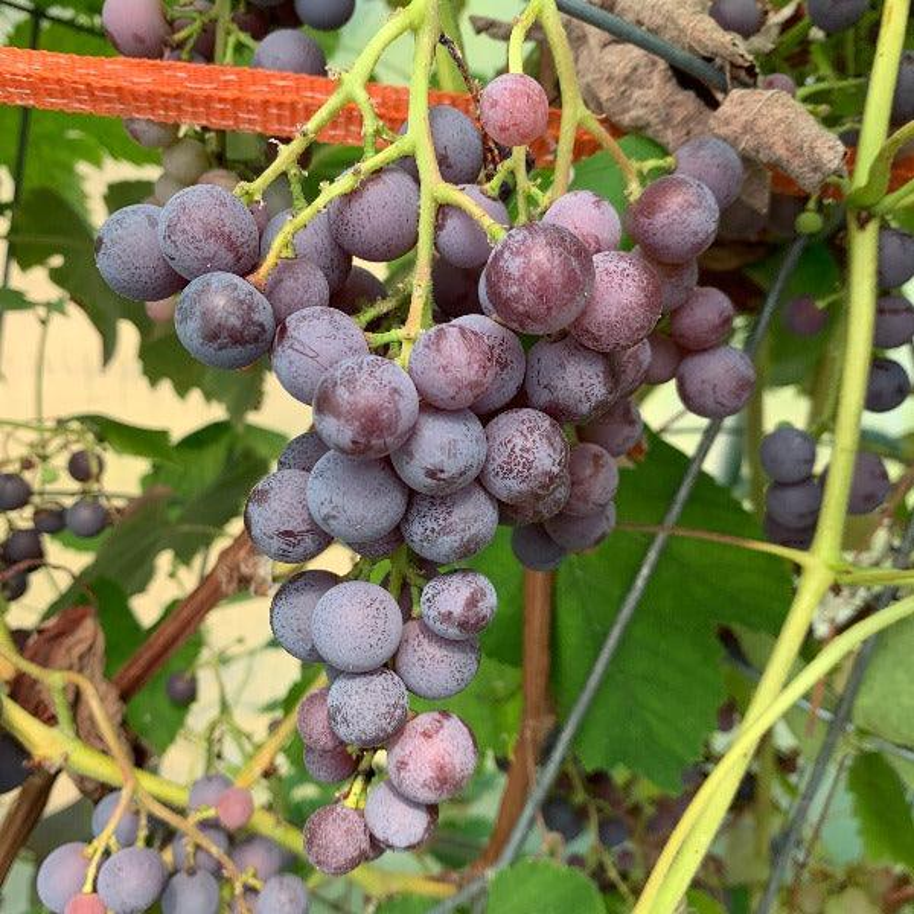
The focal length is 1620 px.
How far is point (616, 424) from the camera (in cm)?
38.0
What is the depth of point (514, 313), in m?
0.303
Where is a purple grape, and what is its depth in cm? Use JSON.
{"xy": [538, 279], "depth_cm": 29.9}
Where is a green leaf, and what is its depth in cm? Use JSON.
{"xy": [543, 890], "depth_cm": 43.5}
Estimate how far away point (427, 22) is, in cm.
32.4
